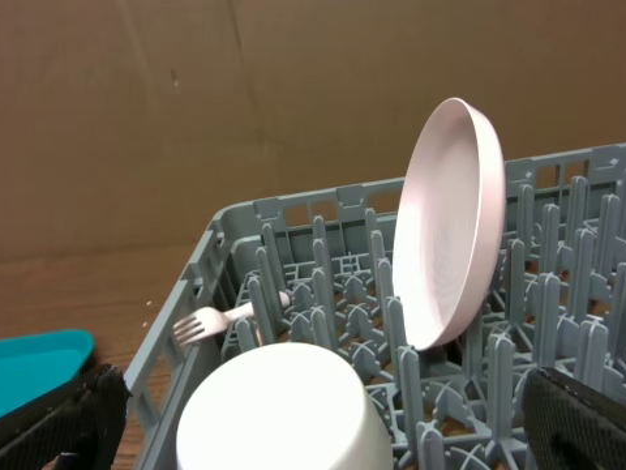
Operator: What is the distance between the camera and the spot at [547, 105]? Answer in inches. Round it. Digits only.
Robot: 21
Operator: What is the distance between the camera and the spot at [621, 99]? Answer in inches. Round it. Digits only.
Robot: 21
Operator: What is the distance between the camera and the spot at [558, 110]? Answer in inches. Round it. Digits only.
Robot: 21
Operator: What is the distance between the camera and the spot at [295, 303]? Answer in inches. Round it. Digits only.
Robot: 17
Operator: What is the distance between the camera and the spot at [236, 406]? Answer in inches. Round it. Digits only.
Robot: 9
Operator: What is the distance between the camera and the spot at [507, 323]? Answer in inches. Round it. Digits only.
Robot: 14
